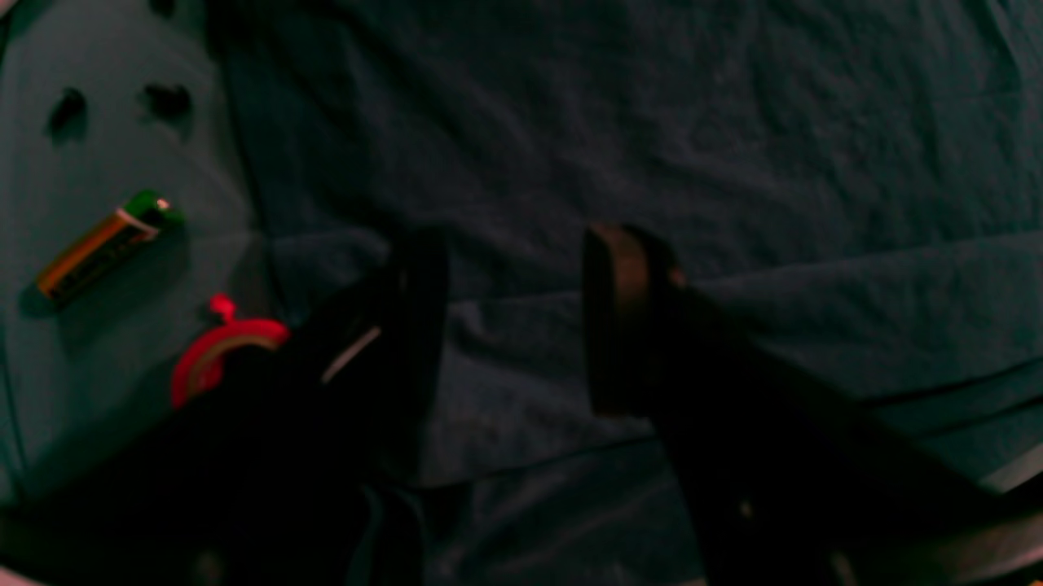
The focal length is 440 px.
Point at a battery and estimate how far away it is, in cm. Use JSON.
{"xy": [139, 220], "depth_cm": 15.3}
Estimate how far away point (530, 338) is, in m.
0.18
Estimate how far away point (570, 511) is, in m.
0.17
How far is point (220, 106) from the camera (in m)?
0.17
